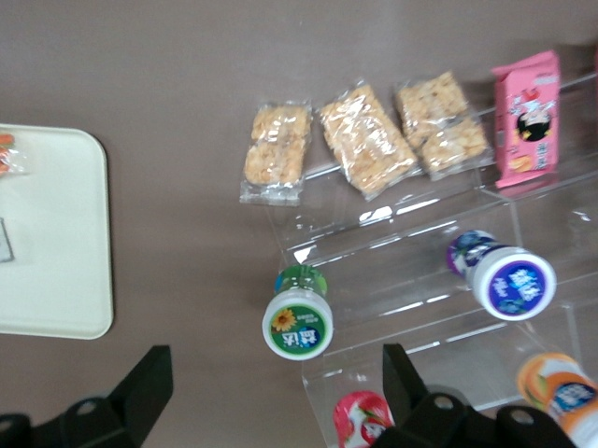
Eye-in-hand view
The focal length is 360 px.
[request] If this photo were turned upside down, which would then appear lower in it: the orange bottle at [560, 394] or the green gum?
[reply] the green gum
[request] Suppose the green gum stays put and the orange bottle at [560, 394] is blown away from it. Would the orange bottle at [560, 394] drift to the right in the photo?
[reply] yes
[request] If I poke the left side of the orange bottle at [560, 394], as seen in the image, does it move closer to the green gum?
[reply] no
